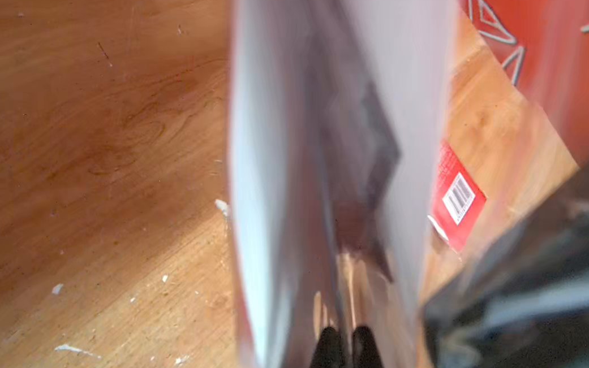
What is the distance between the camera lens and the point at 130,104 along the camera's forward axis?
0.244 m

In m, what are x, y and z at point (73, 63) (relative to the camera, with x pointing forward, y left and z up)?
(0.237, 0.128, 0.068)

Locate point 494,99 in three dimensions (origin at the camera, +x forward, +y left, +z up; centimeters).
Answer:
(40.3, -23.0, 9.1)

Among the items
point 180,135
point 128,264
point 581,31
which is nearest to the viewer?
point 128,264

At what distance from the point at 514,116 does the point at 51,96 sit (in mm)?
432

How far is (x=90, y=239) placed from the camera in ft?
0.713

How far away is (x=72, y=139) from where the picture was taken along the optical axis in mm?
227

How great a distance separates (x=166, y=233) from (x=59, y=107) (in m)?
0.089

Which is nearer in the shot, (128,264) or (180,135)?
(128,264)

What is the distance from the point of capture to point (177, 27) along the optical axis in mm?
270

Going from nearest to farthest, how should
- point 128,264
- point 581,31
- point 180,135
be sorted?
point 128,264
point 180,135
point 581,31

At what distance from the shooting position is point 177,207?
23.9 centimetres

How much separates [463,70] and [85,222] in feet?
1.220

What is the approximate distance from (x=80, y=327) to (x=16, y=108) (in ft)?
0.365

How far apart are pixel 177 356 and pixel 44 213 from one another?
95 mm

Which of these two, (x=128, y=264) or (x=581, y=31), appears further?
(x=581, y=31)

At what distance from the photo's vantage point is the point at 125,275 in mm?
220

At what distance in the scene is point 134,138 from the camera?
0.786ft

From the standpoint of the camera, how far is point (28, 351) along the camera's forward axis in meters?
0.198

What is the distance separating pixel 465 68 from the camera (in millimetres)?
398

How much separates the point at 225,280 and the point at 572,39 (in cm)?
49.2

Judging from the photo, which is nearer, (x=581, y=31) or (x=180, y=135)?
(x=180, y=135)

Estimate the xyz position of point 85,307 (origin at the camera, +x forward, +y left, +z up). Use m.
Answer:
(0.210, 0.099, -0.054)
